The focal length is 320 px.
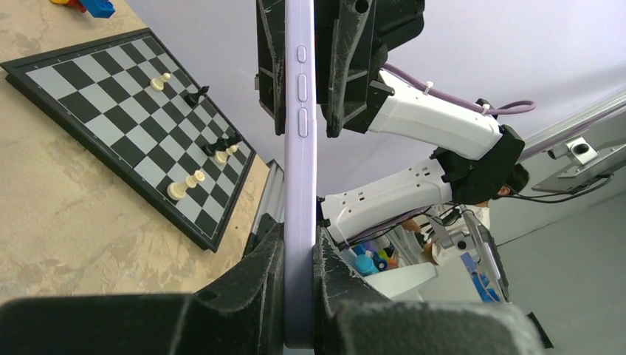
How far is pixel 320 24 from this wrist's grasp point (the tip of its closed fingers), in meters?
0.139

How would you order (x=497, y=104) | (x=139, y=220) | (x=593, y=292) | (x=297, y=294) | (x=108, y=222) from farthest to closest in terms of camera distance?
(x=593, y=292)
(x=497, y=104)
(x=139, y=220)
(x=108, y=222)
(x=297, y=294)

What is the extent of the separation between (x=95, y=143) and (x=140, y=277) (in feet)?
0.545

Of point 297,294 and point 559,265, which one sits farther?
point 559,265

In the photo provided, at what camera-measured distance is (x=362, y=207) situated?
495 millimetres

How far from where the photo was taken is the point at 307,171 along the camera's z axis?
120mm

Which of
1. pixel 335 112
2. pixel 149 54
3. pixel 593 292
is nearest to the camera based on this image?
pixel 335 112

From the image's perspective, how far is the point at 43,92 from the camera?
0.345 metres

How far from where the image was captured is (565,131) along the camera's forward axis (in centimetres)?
70.1

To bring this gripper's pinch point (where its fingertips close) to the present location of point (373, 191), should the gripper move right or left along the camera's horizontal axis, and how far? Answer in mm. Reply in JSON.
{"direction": "right", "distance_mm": 95}

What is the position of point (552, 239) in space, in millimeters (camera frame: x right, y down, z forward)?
(2020, 506, 2702)

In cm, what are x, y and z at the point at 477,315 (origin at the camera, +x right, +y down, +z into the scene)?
(1.6, 1.4, 3.2)

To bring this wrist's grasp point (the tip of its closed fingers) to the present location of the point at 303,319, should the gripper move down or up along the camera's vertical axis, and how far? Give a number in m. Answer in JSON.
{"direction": "down", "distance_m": 0.023}

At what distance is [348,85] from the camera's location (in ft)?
0.698

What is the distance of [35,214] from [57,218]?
0.061ft

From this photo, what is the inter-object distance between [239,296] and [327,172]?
0.754 meters

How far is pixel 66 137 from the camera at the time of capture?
14.39 inches

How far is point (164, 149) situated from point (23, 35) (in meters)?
0.203

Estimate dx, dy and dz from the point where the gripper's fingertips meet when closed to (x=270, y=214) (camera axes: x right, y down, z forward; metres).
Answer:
(-0.092, 0.047, 0.523)

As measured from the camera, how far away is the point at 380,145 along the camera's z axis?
77.5 cm

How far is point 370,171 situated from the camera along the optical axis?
0.815m

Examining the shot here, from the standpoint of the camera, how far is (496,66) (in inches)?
26.63

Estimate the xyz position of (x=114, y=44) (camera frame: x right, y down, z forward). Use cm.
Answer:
(-31.4, -20.9, 48.4)

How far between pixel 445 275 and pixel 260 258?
2654mm

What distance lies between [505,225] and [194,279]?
3.085 metres

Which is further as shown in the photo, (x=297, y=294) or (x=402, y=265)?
(x=402, y=265)

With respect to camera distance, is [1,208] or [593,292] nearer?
[1,208]
